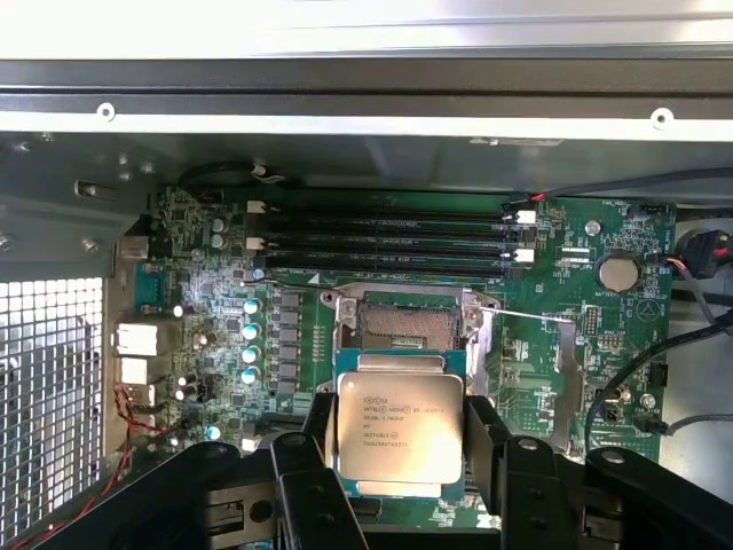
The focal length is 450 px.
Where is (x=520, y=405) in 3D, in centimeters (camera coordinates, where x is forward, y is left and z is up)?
(25.9, -8.9, -7.2)

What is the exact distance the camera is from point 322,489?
0.279ft

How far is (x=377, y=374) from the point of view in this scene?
14.5cm

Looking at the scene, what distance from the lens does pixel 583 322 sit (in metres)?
0.25

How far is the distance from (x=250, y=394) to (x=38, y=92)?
198 millimetres

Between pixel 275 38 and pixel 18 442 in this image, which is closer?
pixel 275 38

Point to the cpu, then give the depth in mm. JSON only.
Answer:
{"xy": [397, 422], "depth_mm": 142}

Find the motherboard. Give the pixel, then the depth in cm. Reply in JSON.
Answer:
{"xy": [573, 291], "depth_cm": 25.4}

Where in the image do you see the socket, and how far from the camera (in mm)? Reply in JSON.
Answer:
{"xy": [400, 323], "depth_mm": 257}

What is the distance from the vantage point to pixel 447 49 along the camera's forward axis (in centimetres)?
10.8

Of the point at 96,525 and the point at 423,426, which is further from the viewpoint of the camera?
the point at 423,426

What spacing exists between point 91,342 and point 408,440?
184 mm

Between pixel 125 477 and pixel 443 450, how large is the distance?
215 mm

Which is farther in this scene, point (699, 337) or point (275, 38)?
point (699, 337)

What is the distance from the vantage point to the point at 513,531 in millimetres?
72

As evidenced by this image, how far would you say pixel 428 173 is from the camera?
0.22 metres

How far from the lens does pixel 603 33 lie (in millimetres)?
106

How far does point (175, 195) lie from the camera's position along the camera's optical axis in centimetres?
27.7

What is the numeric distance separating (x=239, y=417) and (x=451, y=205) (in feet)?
0.59

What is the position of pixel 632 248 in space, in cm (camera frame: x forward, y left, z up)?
(25.0, -14.9, 1.8)
